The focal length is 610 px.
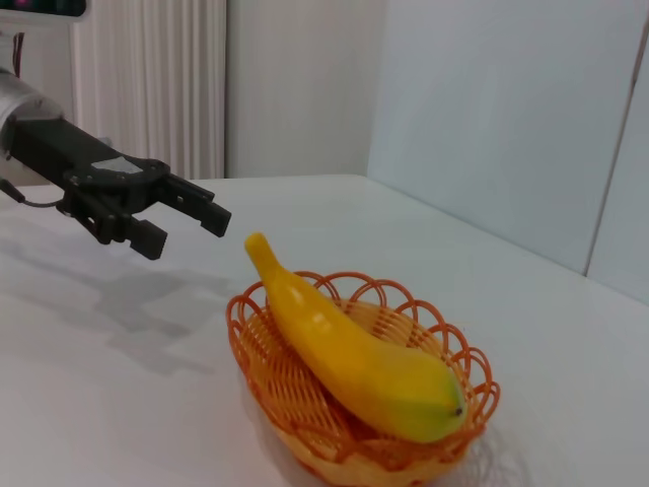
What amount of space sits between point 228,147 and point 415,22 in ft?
4.52

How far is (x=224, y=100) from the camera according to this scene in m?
2.05

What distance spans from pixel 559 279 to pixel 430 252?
117mm

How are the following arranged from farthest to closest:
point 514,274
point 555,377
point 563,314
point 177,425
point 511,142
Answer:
point 511,142 > point 514,274 > point 563,314 > point 555,377 > point 177,425

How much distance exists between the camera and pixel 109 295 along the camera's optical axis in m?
0.44

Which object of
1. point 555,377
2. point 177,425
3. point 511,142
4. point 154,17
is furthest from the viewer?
point 154,17

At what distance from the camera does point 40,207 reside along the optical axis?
2.051 feet

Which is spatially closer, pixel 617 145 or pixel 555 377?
pixel 555 377

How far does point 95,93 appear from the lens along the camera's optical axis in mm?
1882

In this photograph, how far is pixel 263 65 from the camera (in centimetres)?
173.4

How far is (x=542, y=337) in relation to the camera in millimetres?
437

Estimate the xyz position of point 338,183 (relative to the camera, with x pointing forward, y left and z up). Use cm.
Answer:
(83.6, -1.0, 8.4)

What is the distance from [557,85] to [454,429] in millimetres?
427

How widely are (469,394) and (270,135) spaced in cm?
149.1

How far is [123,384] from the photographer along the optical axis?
339 millimetres

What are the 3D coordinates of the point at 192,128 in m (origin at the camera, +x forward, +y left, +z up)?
(2.030, 0.457, 0.384)

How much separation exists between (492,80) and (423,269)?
0.787ft

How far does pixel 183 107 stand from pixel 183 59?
0.483 feet

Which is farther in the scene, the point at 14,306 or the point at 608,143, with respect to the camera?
the point at 608,143

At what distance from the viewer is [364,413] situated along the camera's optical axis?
0.922 ft

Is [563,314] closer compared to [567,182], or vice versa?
[563,314]

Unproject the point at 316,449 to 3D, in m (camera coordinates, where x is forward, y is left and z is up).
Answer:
(0.248, 0.006, -0.083)

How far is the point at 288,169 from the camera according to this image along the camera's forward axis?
1.62 meters
